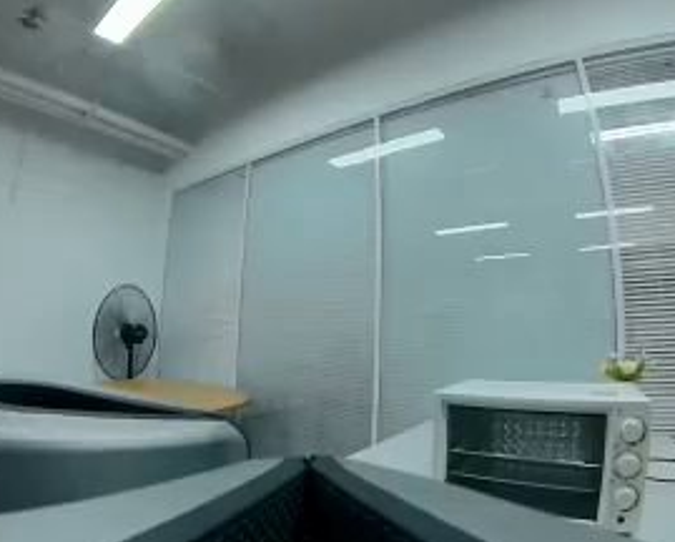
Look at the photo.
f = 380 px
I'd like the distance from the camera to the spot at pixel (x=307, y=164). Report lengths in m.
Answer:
Approximately 2.396 m.
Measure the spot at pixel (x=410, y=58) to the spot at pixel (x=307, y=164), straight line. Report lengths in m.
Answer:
It's about 0.901 m.
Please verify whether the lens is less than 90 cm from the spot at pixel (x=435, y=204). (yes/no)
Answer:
no
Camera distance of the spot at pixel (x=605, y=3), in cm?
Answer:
Roughly 138.8 cm.
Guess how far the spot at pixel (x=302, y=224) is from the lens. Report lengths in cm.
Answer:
Depth: 235.3 cm.
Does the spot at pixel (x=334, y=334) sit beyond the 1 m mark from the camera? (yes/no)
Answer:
yes
